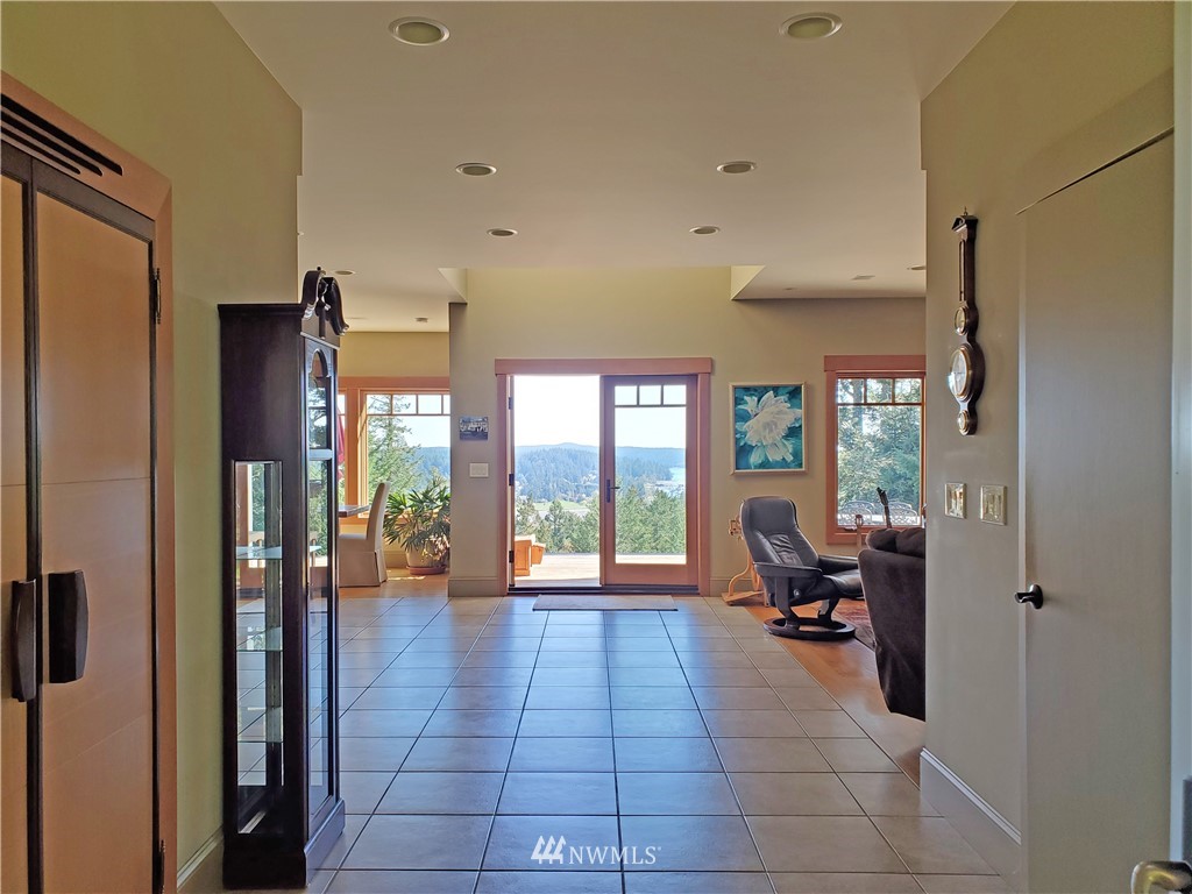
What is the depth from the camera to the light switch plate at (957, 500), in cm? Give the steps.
Opposite edges: (956, 482), (955, 518)
Actual size parallel to the image plane ≈ 13.2 cm
Size in the image = √((956 - 955)² + (518 - 482)²) = 36 px
Focal length ≈ 900 px
Distance = focal length × actual size / size in the image = 900 × 13.2 / 36 = 330.0 cm
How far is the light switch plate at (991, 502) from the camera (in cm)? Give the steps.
Opposite edges: (993, 484), (993, 524)
Actual size parallel to the image plane ≈ 13.2 cm
Size in the image = 524 - 484 = 40 px
Distance = focal length × actual size / size in the image = 900 × 13.2 / 40 = 297.0 cm
